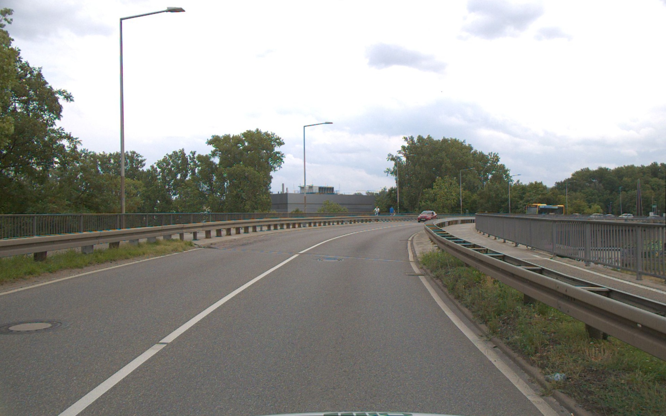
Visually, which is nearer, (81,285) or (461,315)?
(461,315)

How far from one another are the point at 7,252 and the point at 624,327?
10201 millimetres

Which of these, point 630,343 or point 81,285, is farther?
point 81,285

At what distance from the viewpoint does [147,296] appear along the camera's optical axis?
9.32 m

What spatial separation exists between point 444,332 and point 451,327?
13.4 inches

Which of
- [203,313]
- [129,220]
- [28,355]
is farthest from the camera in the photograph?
[129,220]

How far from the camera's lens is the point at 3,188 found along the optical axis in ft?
74.1

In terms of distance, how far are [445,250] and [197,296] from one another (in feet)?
26.1

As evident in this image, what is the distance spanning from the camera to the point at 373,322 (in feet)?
25.3

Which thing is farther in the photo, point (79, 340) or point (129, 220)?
point (129, 220)

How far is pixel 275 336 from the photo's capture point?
266 inches

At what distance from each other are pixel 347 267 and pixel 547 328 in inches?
329

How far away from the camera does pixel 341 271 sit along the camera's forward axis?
43.9 ft

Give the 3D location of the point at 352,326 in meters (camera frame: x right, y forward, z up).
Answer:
(0.18, 7.40, -1.53)

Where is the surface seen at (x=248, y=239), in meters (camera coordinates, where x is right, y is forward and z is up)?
(-3.89, 24.24, -1.42)

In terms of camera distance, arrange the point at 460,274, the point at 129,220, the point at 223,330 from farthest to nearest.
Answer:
the point at 129,220
the point at 460,274
the point at 223,330

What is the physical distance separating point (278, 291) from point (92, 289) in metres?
3.26

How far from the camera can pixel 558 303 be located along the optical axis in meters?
6.01

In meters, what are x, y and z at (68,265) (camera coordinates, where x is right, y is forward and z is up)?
(-5.72, 11.87, -1.23)

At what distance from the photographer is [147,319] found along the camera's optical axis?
24.8ft

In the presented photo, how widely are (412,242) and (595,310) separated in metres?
18.3

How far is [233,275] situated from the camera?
1230cm

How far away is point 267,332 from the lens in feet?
22.8
